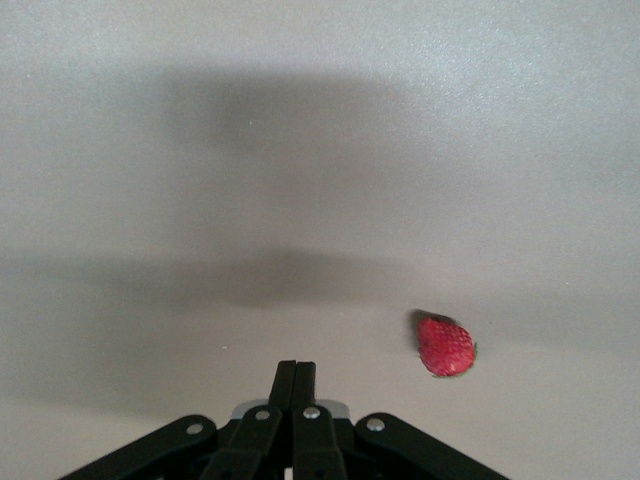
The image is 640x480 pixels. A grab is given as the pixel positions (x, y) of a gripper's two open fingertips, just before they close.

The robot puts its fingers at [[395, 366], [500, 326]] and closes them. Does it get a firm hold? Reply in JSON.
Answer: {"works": true}

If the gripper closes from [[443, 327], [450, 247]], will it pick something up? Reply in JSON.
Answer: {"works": false, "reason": "finger_hits_object"}

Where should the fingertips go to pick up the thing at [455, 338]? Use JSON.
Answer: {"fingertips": [[401, 353], [488, 333]]}

